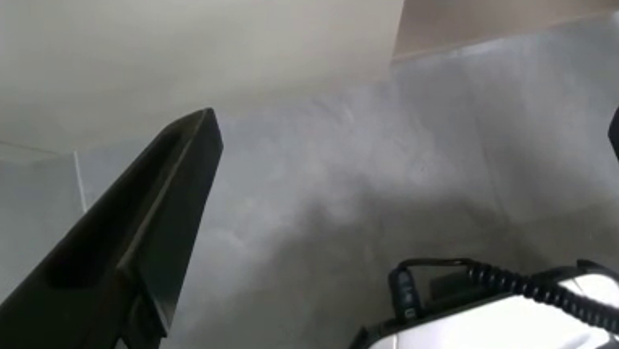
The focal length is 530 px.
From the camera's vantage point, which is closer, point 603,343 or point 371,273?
point 603,343

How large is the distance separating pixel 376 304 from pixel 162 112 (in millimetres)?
359

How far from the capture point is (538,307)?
452 mm

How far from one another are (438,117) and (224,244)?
1.074 ft

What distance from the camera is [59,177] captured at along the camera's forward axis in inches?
27.64

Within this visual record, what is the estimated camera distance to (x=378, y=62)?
559 mm

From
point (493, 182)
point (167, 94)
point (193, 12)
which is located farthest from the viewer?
point (493, 182)

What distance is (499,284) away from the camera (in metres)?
0.463

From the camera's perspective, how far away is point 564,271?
47.0 cm

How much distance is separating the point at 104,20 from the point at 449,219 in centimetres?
50.2

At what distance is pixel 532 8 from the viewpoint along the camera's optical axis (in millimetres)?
576

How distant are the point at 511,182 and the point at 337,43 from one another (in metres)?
0.359

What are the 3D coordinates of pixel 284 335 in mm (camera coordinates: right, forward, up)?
(-29, 702, -206)

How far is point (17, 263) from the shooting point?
0.598 meters

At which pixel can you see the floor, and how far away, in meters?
[511, 109], 0.694 meters

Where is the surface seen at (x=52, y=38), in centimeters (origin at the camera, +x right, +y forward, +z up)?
(-15.1, 33.4, 8.2)

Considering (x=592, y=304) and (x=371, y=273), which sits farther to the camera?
(x=371, y=273)

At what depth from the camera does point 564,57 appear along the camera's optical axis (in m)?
0.691
